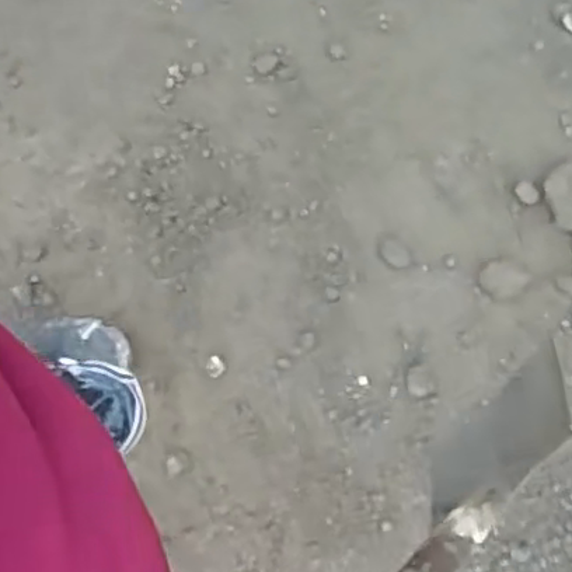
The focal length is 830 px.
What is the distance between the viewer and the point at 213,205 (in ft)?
4.740

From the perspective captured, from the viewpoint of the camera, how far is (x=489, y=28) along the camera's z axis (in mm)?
1558

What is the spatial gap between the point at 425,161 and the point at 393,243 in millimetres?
173

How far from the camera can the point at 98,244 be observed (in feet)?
4.728

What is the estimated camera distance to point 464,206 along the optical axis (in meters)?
1.428

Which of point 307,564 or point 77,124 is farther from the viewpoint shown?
point 77,124

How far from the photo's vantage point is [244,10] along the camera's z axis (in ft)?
5.156

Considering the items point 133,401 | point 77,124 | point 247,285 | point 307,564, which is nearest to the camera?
point 133,401

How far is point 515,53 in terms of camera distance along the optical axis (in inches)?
60.67

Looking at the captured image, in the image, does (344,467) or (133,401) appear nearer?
(133,401)

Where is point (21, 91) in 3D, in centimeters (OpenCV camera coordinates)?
(-51.3, -37.6, 157.8)

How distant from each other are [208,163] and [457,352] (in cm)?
54.2

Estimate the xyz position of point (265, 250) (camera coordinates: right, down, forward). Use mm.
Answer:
(-35, -61, 1417)

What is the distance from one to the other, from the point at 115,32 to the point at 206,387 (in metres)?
0.734

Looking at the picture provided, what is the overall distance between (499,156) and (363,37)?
34.8cm

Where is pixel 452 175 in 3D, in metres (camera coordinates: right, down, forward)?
(0.291, -0.193, 1.452)

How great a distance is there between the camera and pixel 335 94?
4.987 feet

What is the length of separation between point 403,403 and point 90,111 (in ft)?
2.593

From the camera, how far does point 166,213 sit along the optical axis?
145.5 centimetres

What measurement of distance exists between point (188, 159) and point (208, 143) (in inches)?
1.77

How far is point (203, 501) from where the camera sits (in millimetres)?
1310

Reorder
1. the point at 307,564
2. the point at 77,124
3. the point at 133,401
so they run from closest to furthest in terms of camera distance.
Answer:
the point at 133,401
the point at 307,564
the point at 77,124
